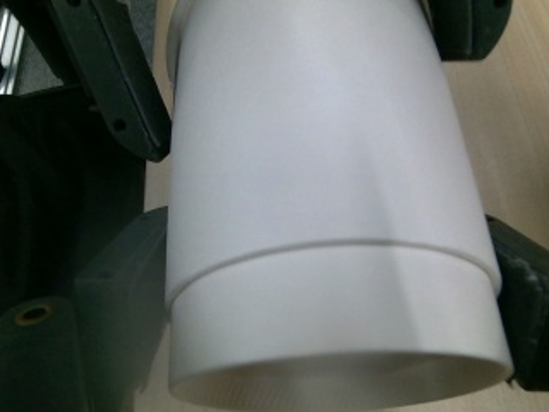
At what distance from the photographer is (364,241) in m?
0.050

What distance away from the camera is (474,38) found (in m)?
0.087

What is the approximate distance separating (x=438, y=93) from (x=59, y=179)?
0.224 metres

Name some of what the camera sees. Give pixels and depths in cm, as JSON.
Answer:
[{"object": "cup", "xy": [316, 172], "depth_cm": 5.5}]

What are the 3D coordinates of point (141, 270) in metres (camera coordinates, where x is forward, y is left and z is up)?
(0.065, 0.023, -0.011)

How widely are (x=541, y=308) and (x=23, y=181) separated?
9.62 inches

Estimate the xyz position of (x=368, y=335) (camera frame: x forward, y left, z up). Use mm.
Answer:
(45, -11, -16)

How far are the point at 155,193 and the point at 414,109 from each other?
148mm

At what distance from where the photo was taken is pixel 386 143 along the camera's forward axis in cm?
5.8

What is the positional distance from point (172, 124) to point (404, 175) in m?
0.061

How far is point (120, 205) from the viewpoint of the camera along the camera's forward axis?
23.7 cm

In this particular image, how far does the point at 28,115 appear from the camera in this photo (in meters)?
0.251

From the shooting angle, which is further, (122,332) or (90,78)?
(90,78)

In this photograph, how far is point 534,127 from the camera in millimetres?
175

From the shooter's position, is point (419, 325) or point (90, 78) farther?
point (90, 78)

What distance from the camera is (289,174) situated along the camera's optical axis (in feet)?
0.180

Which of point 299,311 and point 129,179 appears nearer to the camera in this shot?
point 299,311

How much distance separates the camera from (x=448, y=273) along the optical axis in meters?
0.053
